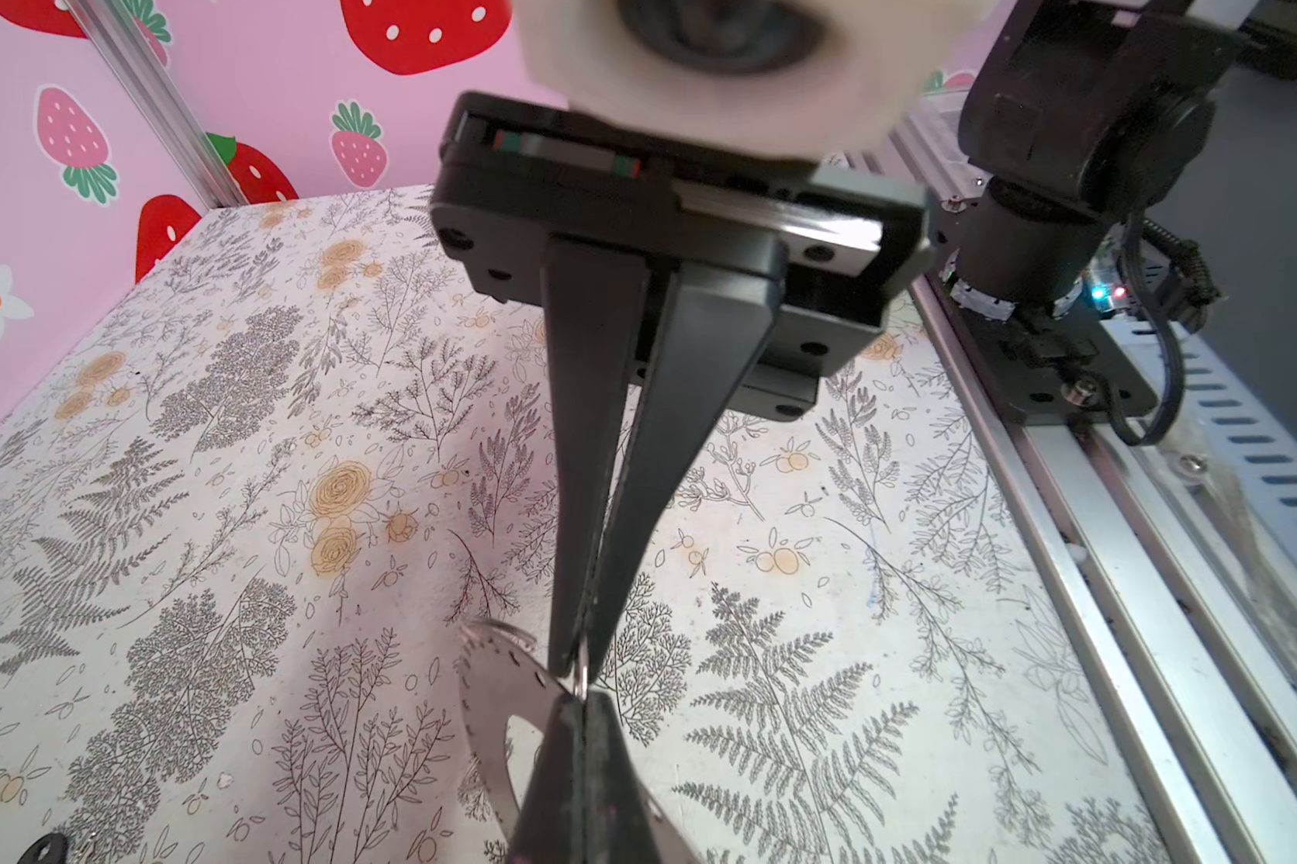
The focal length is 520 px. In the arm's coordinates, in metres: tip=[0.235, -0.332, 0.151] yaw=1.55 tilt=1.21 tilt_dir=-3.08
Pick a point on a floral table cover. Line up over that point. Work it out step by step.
Floral table cover: at (165, 606)
Going straight down, the gripper lands at: (657, 827)
Offset right in the image ≈ -0.266 m
Offset up in the image ≈ 0.100 m
Image right, in the arm's axes = (cos(yaw), sin(yaw)) = (cos(1.55), sin(1.55)) = (0.021, 1.000)
Image up, in the arm's axes = (-sin(yaw), cos(yaw)) = (-1.000, 0.021)
Move = offset right × image right + offset up × image up = -0.266 × (0.021, 1.000) + 0.100 × (-1.000, 0.021) = (-0.106, -0.264) m
Target = tip + move = (0.235, -0.332) + (-0.106, -0.264) = (0.129, -0.596) m
Distance to move = √((-0.106)² + (-0.264)²) = 0.284 m
Lined up before moving (within 0.02 m)? 0.284 ≥ 0.02, so no
